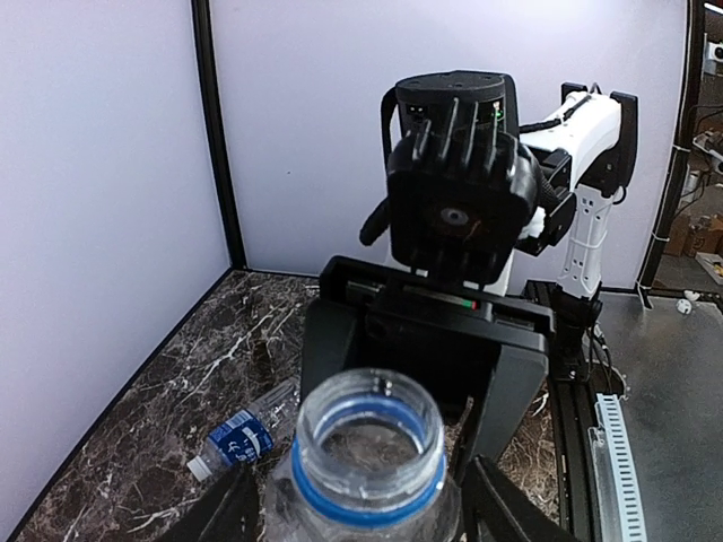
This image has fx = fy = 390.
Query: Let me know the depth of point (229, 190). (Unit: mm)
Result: About 908 millimeters from the camera.
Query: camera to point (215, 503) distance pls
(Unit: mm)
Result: That's 66 millimeters.
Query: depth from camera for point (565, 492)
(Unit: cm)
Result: 40.2 centimeters, roughly.
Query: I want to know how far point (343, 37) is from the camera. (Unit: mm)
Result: 669 millimeters from the camera.
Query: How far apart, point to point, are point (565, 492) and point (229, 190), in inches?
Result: They're about 36.0 inches apart.
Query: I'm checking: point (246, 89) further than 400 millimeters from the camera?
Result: Yes
